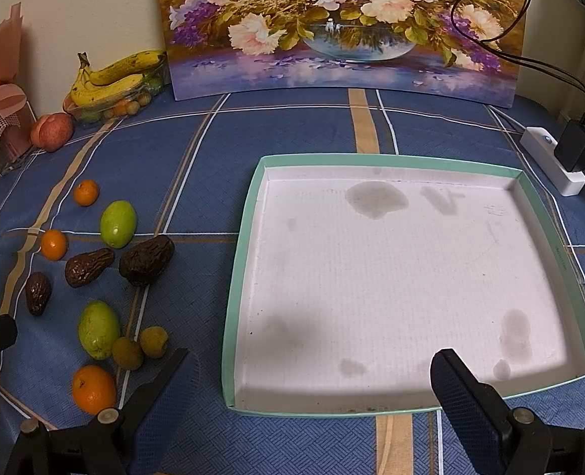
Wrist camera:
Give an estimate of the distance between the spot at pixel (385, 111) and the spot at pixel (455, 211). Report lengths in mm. Around 191 millimetres.
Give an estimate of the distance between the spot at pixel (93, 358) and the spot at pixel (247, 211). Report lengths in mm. Around 189 millimetres.
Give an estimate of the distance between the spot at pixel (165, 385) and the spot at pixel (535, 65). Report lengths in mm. Around 717 millimetres.
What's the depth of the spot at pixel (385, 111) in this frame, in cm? Around 38.8 centimetres.
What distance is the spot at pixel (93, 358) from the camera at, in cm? Around 21.2 centimetres.
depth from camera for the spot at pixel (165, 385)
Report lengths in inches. Around 3.1 inches.
